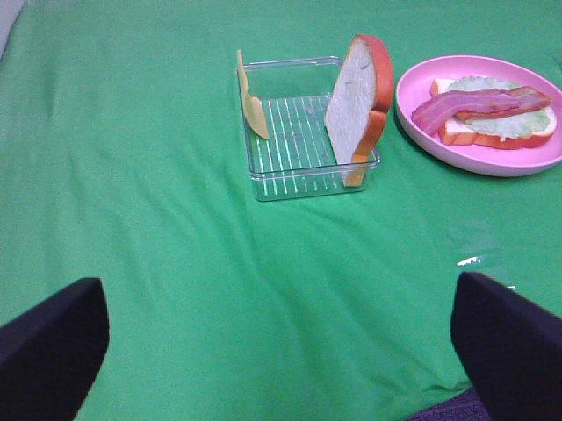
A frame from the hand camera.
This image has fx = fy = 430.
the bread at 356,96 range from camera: 0.441 meters.
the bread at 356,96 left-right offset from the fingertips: 0.083 meters to the right.
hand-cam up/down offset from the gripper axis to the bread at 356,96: 0.006 meters up.
